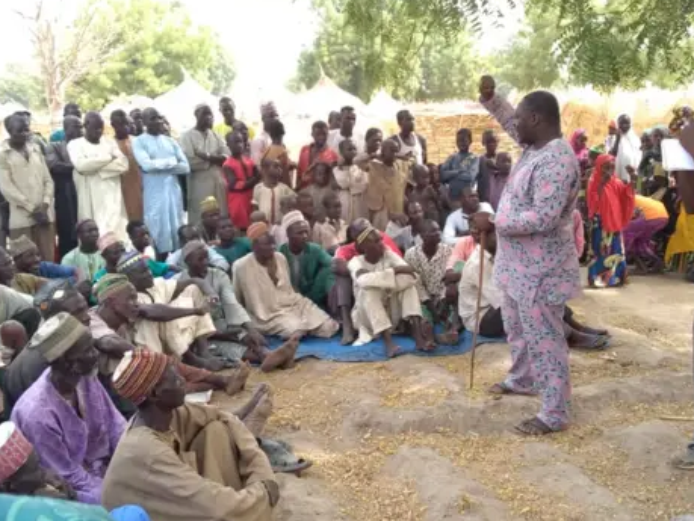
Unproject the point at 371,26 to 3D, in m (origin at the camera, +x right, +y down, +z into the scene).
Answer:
(0.15, -1.50, 4.91)

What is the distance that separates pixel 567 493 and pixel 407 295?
3.16 meters

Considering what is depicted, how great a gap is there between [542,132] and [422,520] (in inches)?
92.2

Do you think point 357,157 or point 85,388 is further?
point 357,157

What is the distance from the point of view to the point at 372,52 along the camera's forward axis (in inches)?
202

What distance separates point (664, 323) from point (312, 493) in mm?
4912

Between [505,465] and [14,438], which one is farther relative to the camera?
[505,465]

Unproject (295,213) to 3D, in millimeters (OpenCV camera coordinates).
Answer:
(-517, -474, 7840)

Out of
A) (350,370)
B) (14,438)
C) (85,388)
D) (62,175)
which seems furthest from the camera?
(62,175)

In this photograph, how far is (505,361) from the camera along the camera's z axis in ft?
21.3

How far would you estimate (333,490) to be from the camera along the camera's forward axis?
4.45 meters

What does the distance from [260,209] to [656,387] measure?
4.49 metres

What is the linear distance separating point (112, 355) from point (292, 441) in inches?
50.8

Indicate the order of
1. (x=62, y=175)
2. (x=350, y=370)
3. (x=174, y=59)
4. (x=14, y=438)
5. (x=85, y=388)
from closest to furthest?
(x=14, y=438) < (x=85, y=388) < (x=350, y=370) < (x=62, y=175) < (x=174, y=59)

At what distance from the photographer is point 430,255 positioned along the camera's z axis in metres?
7.61

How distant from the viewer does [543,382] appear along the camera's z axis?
4.97 meters

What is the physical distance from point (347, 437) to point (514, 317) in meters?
1.38

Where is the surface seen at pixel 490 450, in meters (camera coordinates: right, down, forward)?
(0.88, 1.17, 4.82)

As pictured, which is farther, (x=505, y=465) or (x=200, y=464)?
(x=505, y=465)

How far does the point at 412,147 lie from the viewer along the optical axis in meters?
9.64

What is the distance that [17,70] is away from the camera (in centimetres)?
4661

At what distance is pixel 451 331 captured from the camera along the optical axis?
282 inches

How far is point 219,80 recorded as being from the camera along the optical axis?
45458mm
